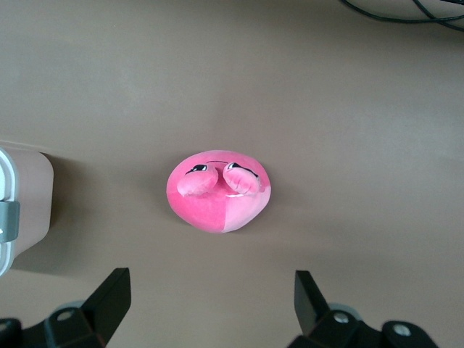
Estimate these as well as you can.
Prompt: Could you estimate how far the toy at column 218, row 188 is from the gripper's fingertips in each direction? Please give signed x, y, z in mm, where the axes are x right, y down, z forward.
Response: (-12, -39, 252)

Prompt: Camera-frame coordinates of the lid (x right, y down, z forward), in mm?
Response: (-352, -2, 435)

